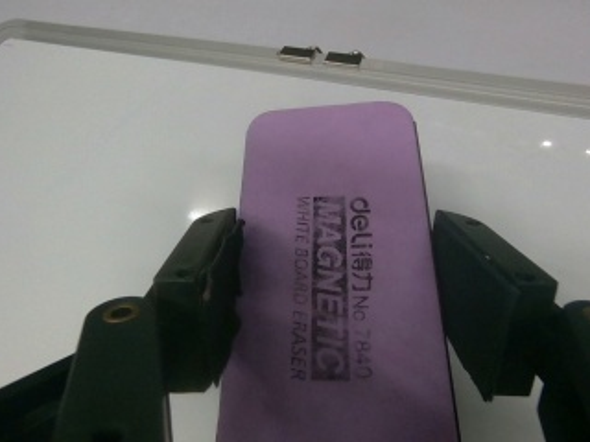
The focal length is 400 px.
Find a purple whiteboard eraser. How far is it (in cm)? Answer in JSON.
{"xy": [336, 372], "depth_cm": 7.8}
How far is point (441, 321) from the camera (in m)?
0.079
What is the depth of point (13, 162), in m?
0.209
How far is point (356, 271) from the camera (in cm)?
8.5
